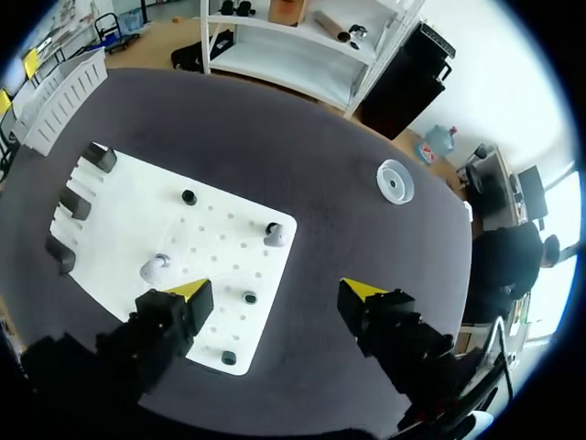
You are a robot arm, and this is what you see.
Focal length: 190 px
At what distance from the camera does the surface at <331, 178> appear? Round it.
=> about 0.21 m
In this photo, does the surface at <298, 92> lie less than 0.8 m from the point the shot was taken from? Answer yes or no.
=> no
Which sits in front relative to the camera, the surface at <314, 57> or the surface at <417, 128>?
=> the surface at <314, 57>
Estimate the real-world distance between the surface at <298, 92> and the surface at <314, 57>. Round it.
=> about 0.43 m
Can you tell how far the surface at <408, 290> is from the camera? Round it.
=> about 0.19 m
